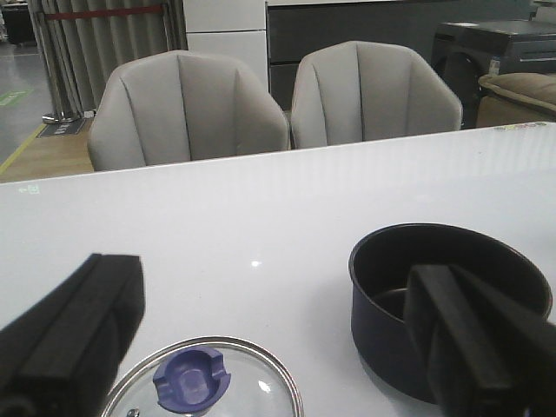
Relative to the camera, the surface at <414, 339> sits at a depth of 107 millimeters.
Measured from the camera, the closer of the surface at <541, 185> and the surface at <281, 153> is the surface at <541, 185>.
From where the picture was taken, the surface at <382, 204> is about 700 millimeters away.
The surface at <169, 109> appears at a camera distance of 1101 millimeters.
